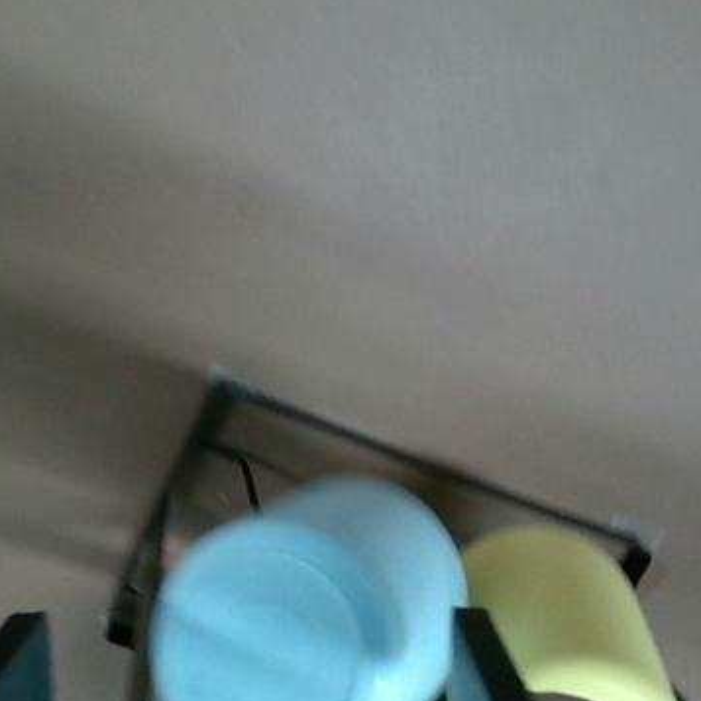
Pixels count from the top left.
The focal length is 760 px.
Query: For the next grasp on the cup at (301,629), shift left or shift right?
Result: right
Query: How far is the cup at (301,629) beyond where the jaws currently end, along the gripper axis? Roughly is fine.
Result: ~22mm
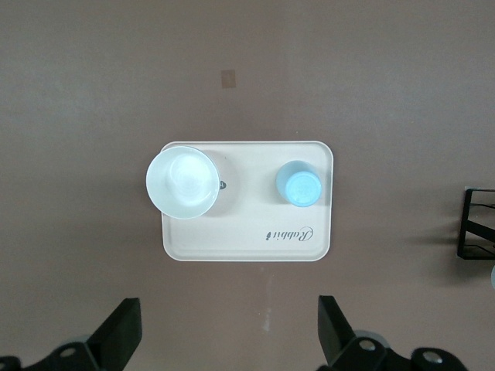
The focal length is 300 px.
Query: For the next grasp on the light blue cup at (298,181), shift left or shift right?
Result: right
Query: How far is the white bowl at (182,178) beyond where the jaws currently end, along the gripper axis? Roughly is fine.
Result: ~366mm
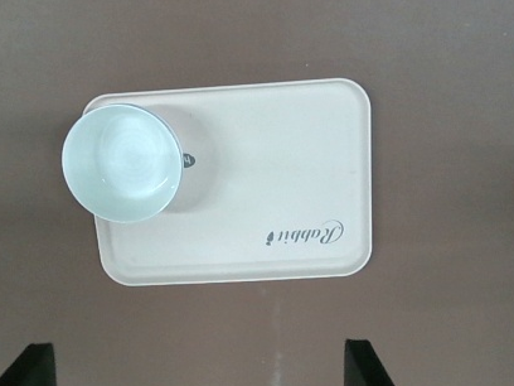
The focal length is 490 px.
Query: For the next grasp on the light blue cup at (121,154), shift left or shift right?
Result: left
Query: How far is the light blue cup at (121,154) beyond where the jaws currently end, along the gripper axis? Roughly is fine.
Result: ~361mm
